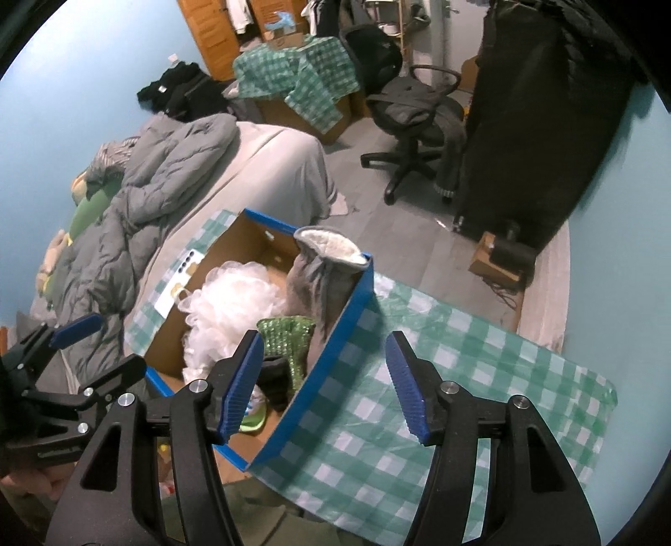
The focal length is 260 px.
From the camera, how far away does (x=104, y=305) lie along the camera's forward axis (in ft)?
2.244

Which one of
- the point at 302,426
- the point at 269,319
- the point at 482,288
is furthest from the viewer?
the point at 482,288

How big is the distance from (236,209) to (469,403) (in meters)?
0.998

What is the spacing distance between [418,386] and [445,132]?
3.742 feet

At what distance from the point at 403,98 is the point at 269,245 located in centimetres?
81.4

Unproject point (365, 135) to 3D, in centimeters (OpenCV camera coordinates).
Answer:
(28.8, -100.7, 170.0)

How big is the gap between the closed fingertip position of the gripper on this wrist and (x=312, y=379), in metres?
0.189

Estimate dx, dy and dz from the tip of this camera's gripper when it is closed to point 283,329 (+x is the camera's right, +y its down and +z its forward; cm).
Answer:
(-5.4, 3.4, 18.3)

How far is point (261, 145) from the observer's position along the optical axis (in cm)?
108.1

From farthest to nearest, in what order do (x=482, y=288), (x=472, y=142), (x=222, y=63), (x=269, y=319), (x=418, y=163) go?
(x=222, y=63) → (x=418, y=163) → (x=482, y=288) → (x=472, y=142) → (x=269, y=319)

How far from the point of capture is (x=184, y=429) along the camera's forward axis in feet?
0.198

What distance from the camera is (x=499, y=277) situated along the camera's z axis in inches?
39.90

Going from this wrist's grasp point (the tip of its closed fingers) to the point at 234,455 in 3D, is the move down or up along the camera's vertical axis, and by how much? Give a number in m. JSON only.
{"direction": "down", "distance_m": 0.185}

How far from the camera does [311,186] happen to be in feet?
3.989

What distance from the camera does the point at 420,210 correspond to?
4.327 feet

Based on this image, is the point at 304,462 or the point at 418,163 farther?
the point at 418,163

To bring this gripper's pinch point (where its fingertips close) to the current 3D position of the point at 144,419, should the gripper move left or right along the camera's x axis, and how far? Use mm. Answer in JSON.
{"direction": "left", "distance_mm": 67}

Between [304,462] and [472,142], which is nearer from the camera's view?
[304,462]

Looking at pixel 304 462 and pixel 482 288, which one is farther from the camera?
pixel 482 288

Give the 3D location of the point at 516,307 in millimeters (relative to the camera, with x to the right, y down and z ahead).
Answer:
(906, 162, 976)

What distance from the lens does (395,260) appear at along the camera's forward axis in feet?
4.002

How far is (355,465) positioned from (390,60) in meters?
1.602

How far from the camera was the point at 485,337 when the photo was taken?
34.1 cm

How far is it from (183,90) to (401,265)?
186.1 cm

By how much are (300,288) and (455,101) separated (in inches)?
53.57

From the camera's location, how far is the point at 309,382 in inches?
11.12

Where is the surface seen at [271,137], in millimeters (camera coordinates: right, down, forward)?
(-257, -643, 1098)
